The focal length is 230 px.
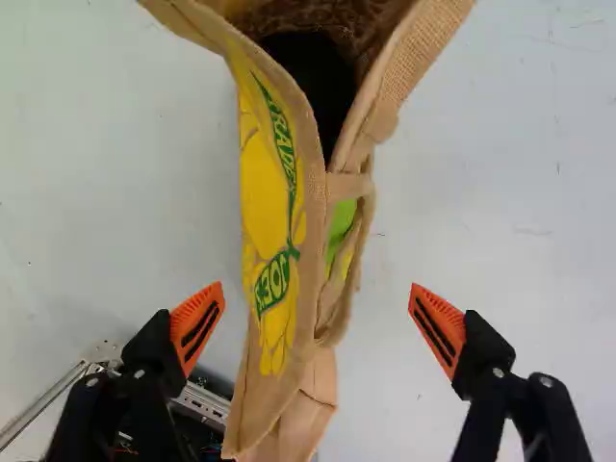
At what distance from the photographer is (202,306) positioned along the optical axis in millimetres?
146

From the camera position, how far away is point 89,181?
0.408 meters

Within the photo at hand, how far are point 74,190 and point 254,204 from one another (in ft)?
1.216

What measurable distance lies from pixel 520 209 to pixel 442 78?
0.281 meters

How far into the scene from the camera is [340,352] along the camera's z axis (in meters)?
0.536

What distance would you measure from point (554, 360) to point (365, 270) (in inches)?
21.66

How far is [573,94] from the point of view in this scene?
37.0 centimetres

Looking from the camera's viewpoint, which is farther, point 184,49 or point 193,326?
point 184,49

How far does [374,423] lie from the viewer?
61.5 centimetres

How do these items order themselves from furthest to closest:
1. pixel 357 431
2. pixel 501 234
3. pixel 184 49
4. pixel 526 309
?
1. pixel 357 431
2. pixel 526 309
3. pixel 501 234
4. pixel 184 49

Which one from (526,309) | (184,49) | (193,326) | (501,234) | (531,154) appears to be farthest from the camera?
(526,309)

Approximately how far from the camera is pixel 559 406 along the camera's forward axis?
0.088 m

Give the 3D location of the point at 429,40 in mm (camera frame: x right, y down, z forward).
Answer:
(52, -93, 105)

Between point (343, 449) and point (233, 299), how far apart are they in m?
0.550

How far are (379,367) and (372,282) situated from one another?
0.231 meters

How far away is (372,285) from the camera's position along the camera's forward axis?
1.578 feet

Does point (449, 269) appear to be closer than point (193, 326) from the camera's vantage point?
No

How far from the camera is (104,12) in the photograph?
32.9 cm

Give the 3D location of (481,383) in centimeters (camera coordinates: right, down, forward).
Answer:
(7.2, 6.3, 10.0)

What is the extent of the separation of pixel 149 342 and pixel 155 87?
0.427 meters

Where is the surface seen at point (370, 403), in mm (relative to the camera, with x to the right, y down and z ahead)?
(136, 419, 590)

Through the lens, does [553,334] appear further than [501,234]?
Yes

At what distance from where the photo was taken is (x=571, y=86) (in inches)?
14.40
